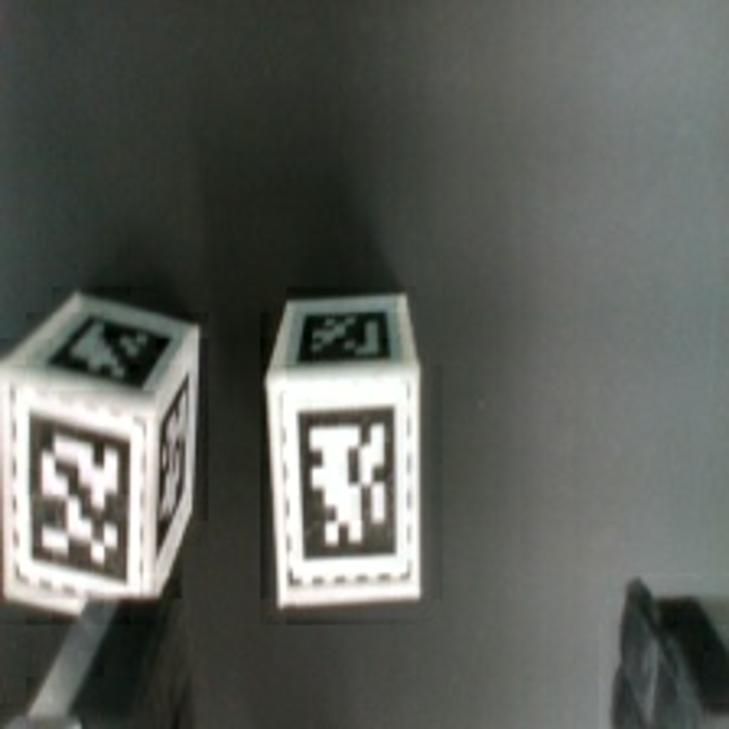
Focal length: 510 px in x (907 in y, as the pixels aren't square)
- What's the distance from my viewpoint to point 11,343?
- Approximately 13.1 cm.
- Now find how far point 92,460 is from point 659,79.
- They're about 13.6 cm apart.
- Camera-to-point 499,610 range?
- I'd say 15.0 cm.
- point 92,460 or point 636,122 nearer to camera
- That would be point 92,460.
- Distance of point 99,275 from the lens?
- Roughly 12.8 cm.
- Please report the distance between the lens and point 665,258.
- Approximately 13.2 cm.
- For the log: distance between point 665,258 and point 11,343?
- Somewhere around 16.7 cm.
